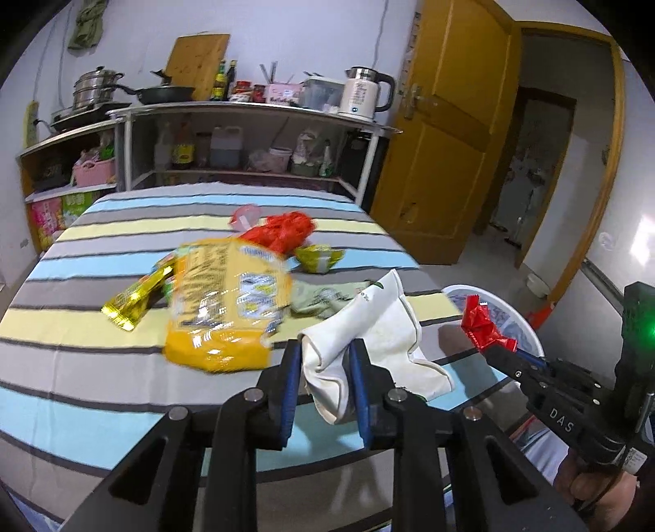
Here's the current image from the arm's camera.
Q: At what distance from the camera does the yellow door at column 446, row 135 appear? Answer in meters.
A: 1.014 m
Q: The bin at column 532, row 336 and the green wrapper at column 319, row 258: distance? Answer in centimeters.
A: 42.7 cm
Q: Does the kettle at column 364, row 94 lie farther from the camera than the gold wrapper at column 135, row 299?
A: yep
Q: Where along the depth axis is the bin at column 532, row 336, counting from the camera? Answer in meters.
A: 0.348 m
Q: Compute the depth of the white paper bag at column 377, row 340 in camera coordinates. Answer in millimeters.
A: 126 mm
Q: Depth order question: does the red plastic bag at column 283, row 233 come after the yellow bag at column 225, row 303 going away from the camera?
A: yep
